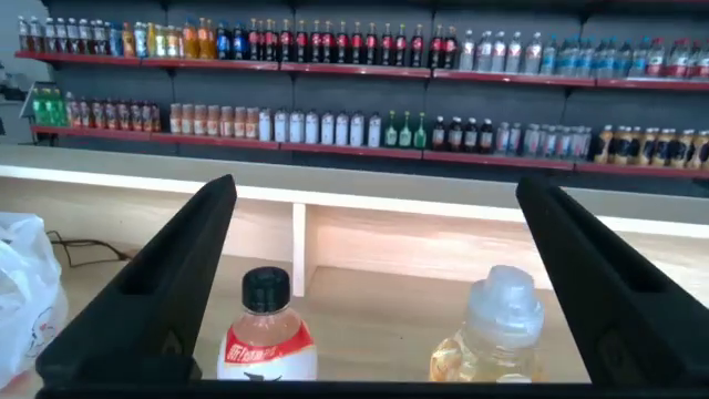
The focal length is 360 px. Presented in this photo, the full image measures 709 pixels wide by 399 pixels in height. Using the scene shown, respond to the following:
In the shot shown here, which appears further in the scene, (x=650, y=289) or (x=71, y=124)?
(x=71, y=124)

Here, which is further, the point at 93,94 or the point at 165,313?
the point at 93,94

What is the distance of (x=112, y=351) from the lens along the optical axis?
0.063 m

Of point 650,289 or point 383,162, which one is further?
point 383,162

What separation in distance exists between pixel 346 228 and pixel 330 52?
1.460 m

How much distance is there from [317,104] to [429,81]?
0.629 m

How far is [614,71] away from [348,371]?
1.774 m

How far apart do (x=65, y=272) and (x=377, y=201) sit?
1.717 ft

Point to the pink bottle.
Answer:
[265,333]

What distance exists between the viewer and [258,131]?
196.9 centimetres

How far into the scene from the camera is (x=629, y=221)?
44.2 centimetres

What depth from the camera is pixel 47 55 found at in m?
1.777

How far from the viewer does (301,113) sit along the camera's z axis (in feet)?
6.413

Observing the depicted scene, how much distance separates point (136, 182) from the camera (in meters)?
0.524

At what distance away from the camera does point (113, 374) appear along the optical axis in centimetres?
6.0

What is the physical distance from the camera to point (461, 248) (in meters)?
0.563

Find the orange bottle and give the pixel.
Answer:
(499,333)

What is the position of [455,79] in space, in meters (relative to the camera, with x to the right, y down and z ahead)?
(0.515, -0.621, 1.868)

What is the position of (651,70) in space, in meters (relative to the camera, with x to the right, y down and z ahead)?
(1.246, -0.547, 1.528)
